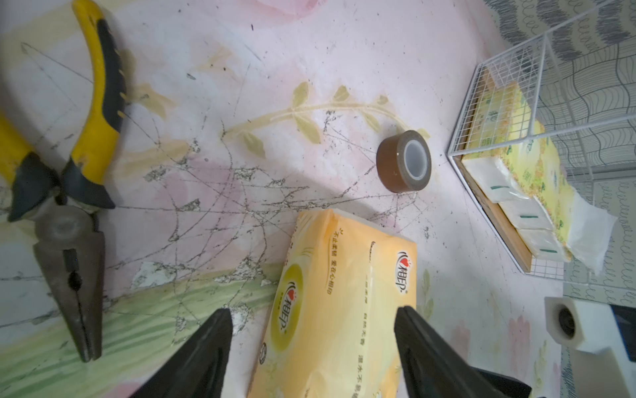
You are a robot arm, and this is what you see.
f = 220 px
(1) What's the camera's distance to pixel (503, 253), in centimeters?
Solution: Looks like 37.7 centimeters.
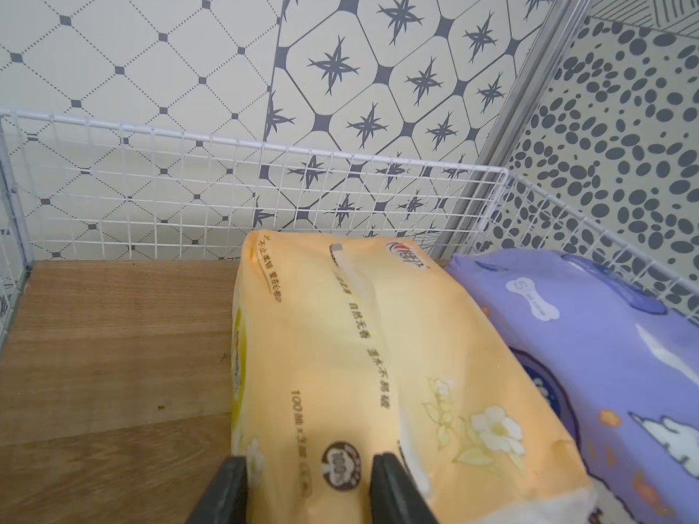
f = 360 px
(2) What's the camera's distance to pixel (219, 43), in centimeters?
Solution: Looks like 31.8 centimeters.
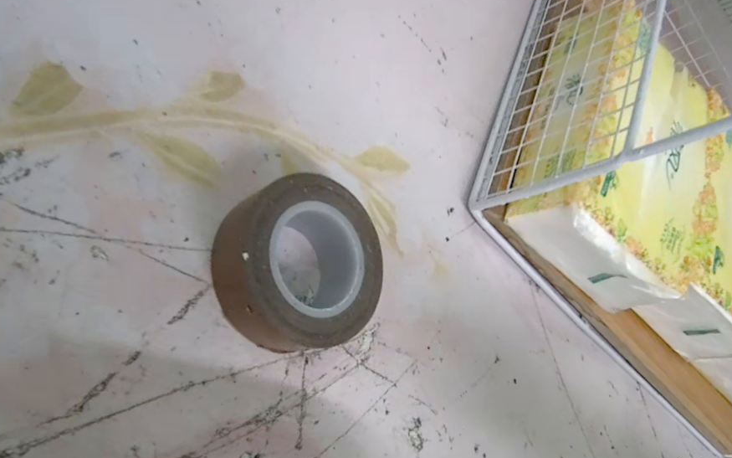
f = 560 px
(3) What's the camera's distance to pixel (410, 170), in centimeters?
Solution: Looks like 26.4 centimeters.
